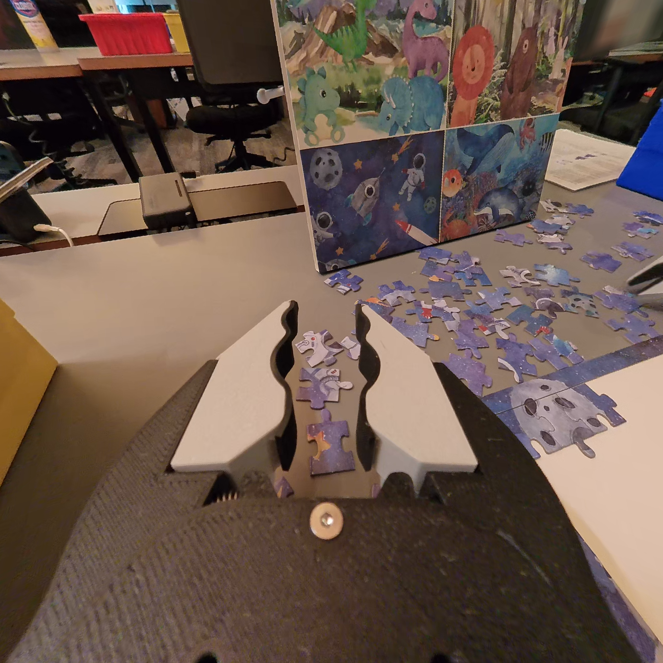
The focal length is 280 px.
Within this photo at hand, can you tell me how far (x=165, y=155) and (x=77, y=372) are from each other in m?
1.814

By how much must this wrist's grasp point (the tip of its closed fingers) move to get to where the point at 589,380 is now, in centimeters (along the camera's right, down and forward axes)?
(19.2, 5.1, 5.5)

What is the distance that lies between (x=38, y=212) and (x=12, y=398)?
29.4 centimetres

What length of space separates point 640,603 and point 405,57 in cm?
38.0

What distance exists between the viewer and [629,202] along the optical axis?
1.297 feet

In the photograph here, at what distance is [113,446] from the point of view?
179 mm

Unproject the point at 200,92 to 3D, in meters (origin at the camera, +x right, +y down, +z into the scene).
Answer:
(-0.584, -1.067, 1.239)

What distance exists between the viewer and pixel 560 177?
1.466 feet

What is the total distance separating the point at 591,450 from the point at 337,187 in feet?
0.899

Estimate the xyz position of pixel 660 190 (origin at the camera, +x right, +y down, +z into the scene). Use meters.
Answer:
(0.466, -0.200, 0.394)

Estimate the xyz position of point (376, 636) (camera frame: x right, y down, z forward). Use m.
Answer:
(0.006, 0.042, 0.038)

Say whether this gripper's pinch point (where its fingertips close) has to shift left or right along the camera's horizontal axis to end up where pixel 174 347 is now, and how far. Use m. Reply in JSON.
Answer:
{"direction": "left", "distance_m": 0.131}

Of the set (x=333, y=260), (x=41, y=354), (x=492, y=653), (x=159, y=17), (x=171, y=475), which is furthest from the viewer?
(x=159, y=17)

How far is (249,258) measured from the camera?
314 mm

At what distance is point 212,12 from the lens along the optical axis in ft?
0.665

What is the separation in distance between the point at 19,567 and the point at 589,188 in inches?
27.88

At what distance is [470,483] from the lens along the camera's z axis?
6.0cm

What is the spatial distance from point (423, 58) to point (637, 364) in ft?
1.002

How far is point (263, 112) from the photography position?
5.862 feet

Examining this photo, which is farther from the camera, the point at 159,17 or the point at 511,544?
the point at 159,17

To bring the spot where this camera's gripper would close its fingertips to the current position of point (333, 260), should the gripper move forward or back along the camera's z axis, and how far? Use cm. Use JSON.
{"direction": "forward", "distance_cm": 13.5}

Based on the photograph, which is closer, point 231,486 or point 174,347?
point 231,486

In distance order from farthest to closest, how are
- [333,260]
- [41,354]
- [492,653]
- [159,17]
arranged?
[159,17]
[333,260]
[41,354]
[492,653]

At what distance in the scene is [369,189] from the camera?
0.270 m

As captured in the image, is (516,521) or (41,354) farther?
(41,354)

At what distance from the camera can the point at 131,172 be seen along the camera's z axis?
1.562 meters

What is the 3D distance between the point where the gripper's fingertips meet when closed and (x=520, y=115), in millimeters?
323
